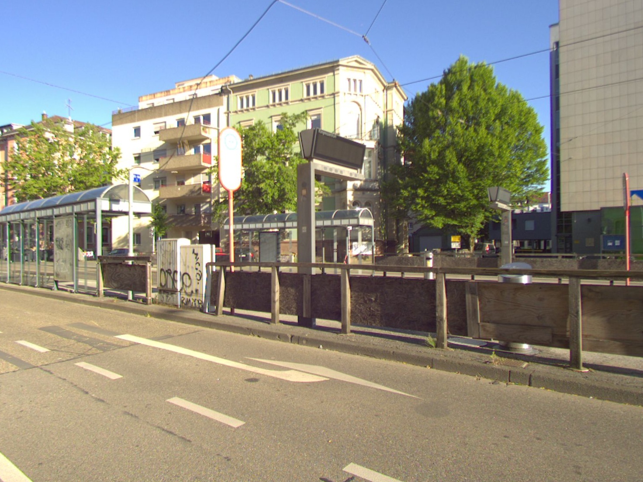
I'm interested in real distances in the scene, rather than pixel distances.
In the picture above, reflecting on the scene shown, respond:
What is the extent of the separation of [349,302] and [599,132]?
1399 inches

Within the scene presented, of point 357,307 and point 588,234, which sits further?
point 588,234

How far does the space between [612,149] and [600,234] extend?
6.07 m

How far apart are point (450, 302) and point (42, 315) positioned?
325 inches

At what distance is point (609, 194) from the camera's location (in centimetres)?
3420

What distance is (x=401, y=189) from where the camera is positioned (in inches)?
1256

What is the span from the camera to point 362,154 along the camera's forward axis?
820 cm

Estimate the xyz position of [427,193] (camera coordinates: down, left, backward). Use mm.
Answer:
(-3364, -7572, -32458)

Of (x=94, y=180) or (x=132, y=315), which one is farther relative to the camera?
(x=94, y=180)

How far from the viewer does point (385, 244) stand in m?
41.0

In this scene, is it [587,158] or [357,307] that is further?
[587,158]

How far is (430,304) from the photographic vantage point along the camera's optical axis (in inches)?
231

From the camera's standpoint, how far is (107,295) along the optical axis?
11522 mm

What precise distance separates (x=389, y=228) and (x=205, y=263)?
33.7 metres

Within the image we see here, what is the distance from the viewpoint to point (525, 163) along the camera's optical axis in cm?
3196

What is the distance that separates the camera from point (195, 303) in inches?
343

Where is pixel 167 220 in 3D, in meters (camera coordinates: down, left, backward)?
(-1.97, 14.90, -40.77)

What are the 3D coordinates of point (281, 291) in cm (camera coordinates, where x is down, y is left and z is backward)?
(83, 68, -732)

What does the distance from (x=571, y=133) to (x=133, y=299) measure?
35.8m

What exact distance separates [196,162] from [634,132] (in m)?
34.2

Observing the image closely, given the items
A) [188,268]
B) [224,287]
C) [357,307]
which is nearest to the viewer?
[357,307]

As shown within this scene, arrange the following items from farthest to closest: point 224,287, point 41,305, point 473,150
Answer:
point 473,150 > point 41,305 > point 224,287

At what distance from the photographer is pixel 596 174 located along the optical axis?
114 feet
